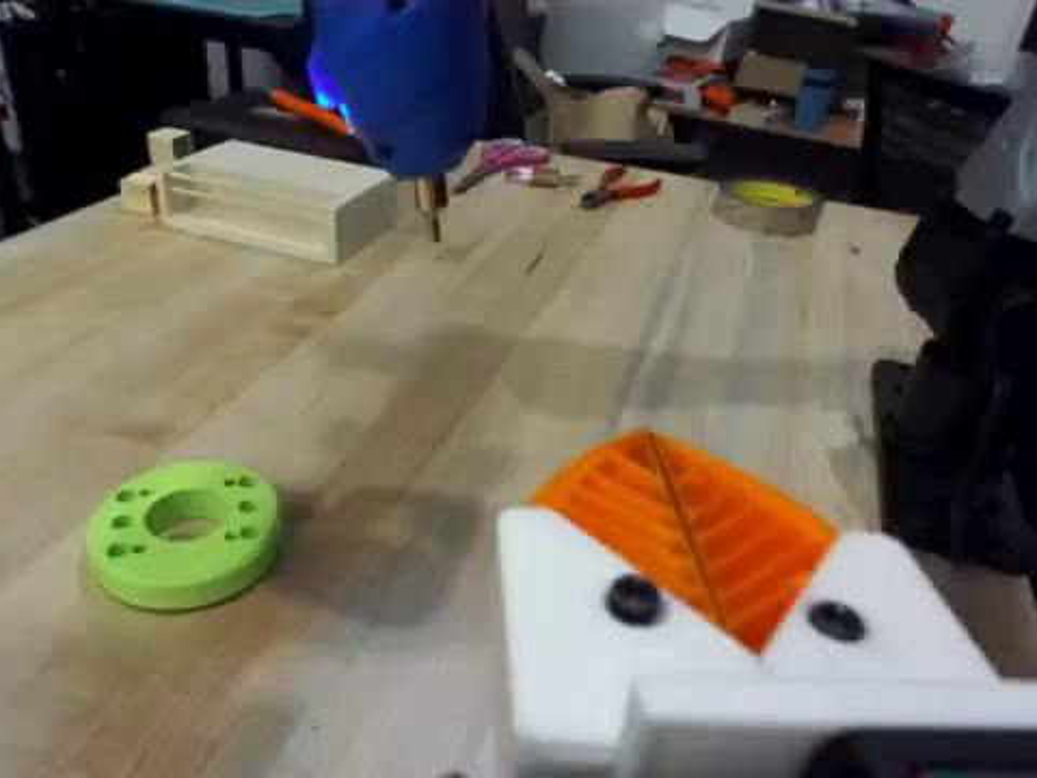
length the wooden block @ (284, 199) please Answer: It's about 8.4 inches long.
Given the wooden block @ (284, 199) and the tape roll @ (770, 204), return the one farther from the camera. Answer: the tape roll
Measure the straight-line distance from the tape roll @ (770, 204) to the wooden block @ (284, 199). Answer: That's roughly 18.9 inches.
